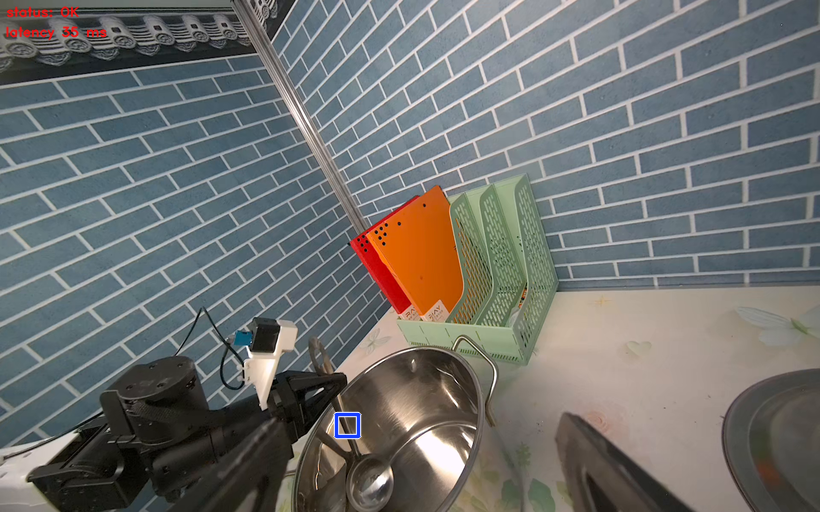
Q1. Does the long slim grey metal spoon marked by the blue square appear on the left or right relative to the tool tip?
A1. Left

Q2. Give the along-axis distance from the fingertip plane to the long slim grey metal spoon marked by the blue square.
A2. ~0.230 m

